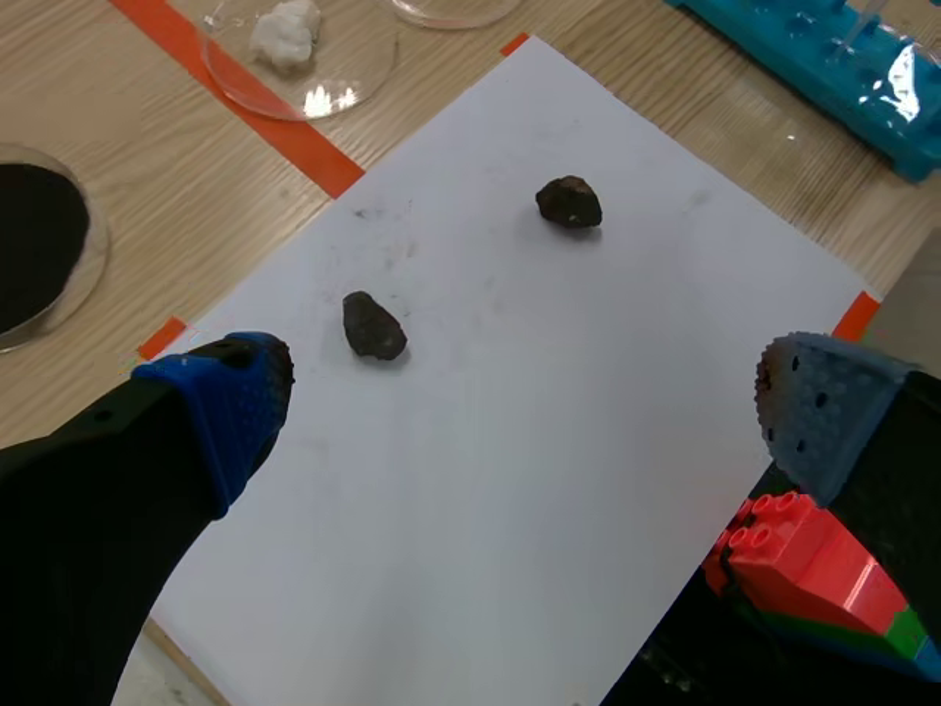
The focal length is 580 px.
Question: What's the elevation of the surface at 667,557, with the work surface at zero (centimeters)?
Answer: 0.0 cm

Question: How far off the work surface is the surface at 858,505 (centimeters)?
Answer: 13.9 cm

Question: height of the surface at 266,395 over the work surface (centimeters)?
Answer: 12.0 cm

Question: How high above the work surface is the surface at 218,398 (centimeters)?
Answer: 13.2 cm

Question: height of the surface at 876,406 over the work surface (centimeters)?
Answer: 14.9 cm

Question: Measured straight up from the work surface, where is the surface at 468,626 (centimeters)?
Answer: 0.0 cm

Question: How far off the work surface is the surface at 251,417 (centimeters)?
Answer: 12.2 cm

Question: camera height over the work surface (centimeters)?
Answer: 22.2 cm

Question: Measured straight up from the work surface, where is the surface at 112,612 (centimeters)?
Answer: 14.2 cm

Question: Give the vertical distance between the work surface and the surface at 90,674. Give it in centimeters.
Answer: 14.4 cm

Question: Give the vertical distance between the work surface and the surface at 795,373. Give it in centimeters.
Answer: 13.3 cm

